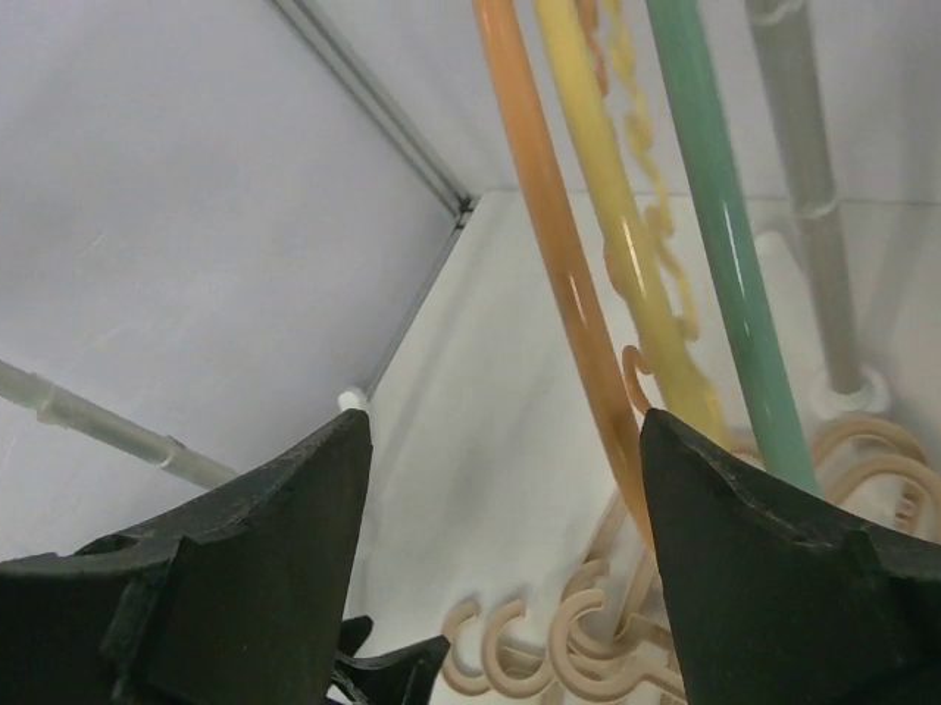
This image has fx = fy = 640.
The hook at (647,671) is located 38.4 centimeters from the end effector's fingertips.
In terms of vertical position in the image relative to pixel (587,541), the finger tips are further up.
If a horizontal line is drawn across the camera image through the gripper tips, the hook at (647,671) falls below it.
